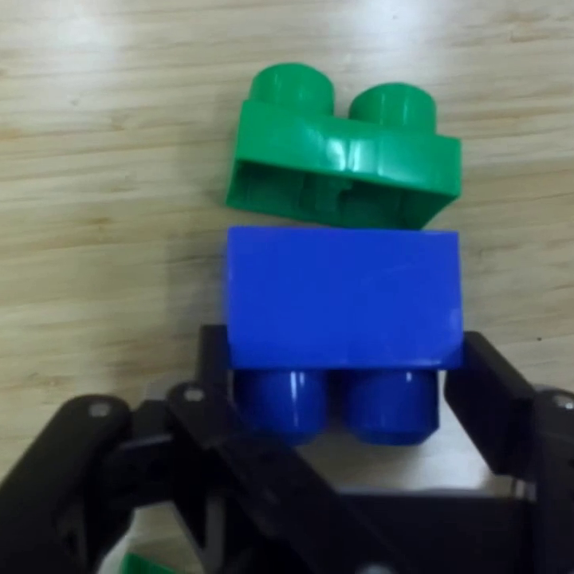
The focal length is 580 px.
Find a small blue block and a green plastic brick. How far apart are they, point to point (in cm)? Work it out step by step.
Small blue block: pixel (340, 293), depth ≈ 15.0 cm
Green plastic brick: pixel (358, 172), depth ≈ 15.5 cm
Offset across the image ≈ 3.3 cm
Depth offset = 15.5 - 15.0 = 0.5 cm
Total distance = sqrt(offset across the image^2 + depth offset^2) = sqrt(3.3^2 + 0.5^2) = 3.3 cm
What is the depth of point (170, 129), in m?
0.185
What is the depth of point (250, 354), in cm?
14.6
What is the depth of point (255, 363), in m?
0.146
